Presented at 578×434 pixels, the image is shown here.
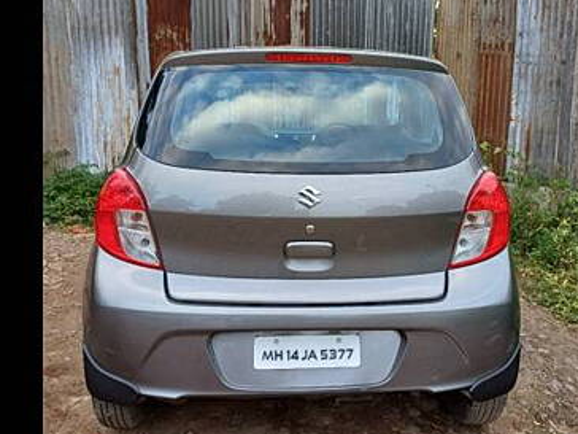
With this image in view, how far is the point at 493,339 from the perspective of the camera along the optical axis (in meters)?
2.06

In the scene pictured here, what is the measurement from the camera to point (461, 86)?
20.5 ft

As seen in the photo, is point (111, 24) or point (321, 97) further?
point (111, 24)

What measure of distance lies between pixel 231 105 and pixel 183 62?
301 mm

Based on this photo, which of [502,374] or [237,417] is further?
[237,417]

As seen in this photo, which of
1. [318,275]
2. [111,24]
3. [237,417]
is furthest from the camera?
[111,24]

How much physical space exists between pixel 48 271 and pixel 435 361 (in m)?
3.49

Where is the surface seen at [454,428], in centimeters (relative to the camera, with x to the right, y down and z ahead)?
(75, 95, 254)

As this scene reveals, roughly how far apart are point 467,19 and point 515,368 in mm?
4843

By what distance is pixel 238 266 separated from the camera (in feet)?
6.54

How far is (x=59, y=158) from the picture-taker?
19.8ft

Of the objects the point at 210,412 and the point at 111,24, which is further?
the point at 111,24

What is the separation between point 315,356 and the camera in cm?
199

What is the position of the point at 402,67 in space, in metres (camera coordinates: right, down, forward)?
(0.47, -0.62, 2.26)

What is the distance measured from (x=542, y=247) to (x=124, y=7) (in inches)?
189

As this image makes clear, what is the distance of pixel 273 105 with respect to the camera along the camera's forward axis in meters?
2.20

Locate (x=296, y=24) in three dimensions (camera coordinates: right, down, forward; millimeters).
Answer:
(82, -2229, 6303)

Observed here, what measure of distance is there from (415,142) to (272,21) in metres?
4.59

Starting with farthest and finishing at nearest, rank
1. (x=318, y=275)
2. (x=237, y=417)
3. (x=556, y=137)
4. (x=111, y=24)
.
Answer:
(x=111, y=24), (x=556, y=137), (x=237, y=417), (x=318, y=275)

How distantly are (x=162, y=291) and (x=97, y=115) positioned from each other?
15.0 feet

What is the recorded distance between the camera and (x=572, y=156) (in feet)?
15.2

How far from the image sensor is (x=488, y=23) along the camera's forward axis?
562cm

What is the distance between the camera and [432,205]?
2.00 m
